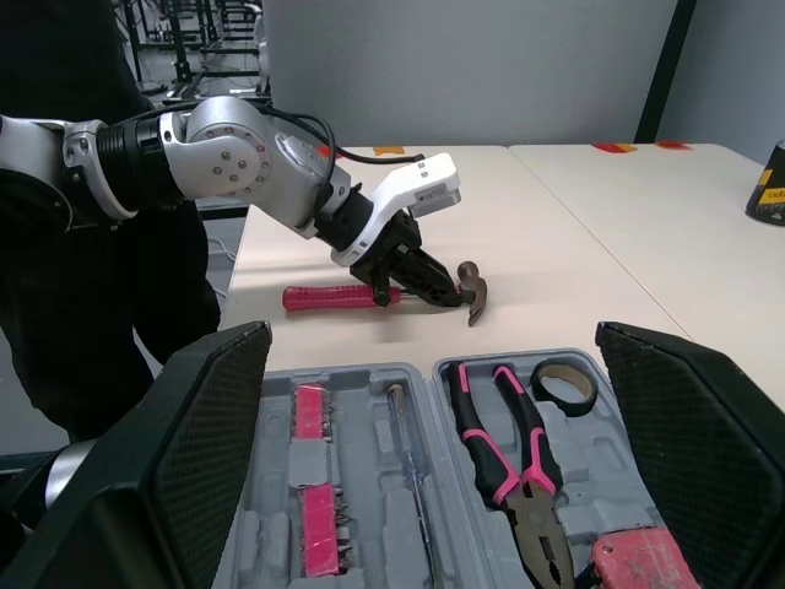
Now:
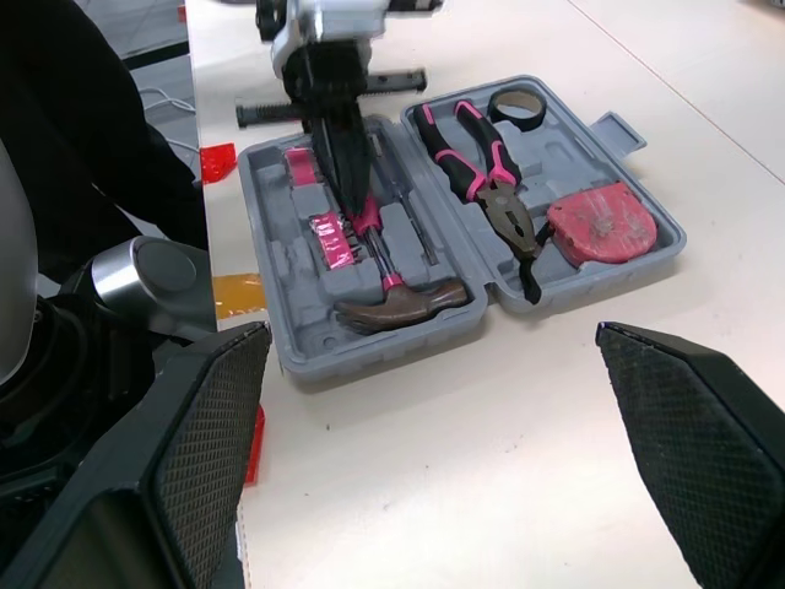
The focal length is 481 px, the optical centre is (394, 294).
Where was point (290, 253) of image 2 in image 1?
[263, 532]
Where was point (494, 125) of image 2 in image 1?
[537, 405]
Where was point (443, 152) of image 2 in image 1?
[473, 432]
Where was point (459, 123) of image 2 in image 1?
[496, 391]
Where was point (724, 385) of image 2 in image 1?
on the gripper
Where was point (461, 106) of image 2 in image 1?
[502, 372]
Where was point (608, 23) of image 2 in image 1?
[664, 298]
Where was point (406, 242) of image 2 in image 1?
[409, 554]
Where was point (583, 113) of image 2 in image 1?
hidden
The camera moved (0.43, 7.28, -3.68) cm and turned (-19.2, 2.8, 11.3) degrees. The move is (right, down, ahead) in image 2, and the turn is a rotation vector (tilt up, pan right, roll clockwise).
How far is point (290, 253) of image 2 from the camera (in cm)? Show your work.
Match in image 1: (263, 532)
Lens distortion: small
With the camera's turn undone = (263, 532) rotated by (19.2, -2.8, -11.3) degrees = (282, 377)
Shift in y = 377 - 253 = 124 px
Pixels from centre = 377 - 294 = 83 px
Depth = (focal length × move down - pixels from centre × move ahead) / shift = (481 × 7.28 - 83 × (-3.68)) / 124 = (3501.68 - (-305.44)) / 124 = 3807.12 / 124 = 30.7 cm
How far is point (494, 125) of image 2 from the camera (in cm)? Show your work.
Match in image 1: (537, 405)
Lens distortion: small
With the camera's turn undone = (537, 405) rotated by (19.2, -2.8, -11.3) degrees = (513, 215)
Shift in y = 215 - 125 = 90 px
Pixels from centre = 215 - 294 = -79 px
Depth = (focal length × move down - pixels from centre × move ahead) / shift = (481 × 7.28 - (-79) × (-3.68)) / 90 = (3501.68 - 290.72) / 90 = 3210.96 / 90 = 35.7 cm
